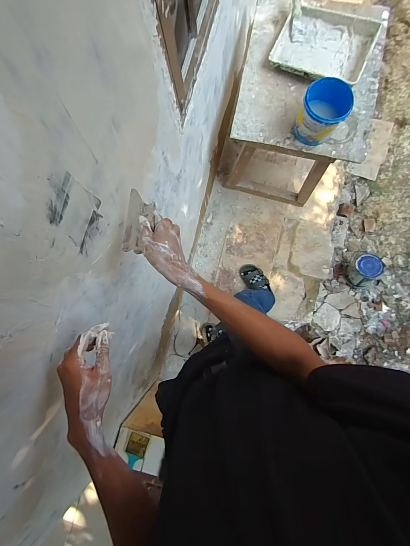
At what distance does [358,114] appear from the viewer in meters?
1.074

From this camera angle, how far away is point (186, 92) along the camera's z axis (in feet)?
2.556

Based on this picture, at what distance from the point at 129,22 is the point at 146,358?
3.330ft

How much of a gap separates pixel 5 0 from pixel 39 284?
0.296 meters

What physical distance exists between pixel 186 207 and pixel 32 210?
81.2 centimetres

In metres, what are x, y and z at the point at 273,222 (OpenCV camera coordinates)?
(0.404, -0.299, 1.565)

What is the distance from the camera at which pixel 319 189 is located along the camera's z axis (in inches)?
62.09

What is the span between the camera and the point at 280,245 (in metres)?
1.549

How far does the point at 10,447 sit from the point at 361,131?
1.405 m

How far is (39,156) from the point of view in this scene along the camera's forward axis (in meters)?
0.314

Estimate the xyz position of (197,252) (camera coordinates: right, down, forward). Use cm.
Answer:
(-4.2, -12.0, 156.8)

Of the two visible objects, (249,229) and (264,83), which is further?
(249,229)

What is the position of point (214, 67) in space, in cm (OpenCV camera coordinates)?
(3.6, -76.6, 98.4)

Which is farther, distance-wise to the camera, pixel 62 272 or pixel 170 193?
pixel 170 193

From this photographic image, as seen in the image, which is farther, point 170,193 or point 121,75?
point 170,193

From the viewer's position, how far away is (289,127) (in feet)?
3.502

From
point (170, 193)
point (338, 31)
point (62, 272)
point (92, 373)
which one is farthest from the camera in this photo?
point (338, 31)

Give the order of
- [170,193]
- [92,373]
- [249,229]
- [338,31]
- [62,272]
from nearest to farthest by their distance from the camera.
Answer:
[92,373] < [62,272] < [170,193] < [338,31] < [249,229]

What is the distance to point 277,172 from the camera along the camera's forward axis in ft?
5.160

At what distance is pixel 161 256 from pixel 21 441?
1.207 feet

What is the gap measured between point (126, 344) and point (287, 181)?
1.322 metres

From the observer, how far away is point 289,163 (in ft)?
5.241

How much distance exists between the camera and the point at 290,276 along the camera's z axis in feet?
5.045
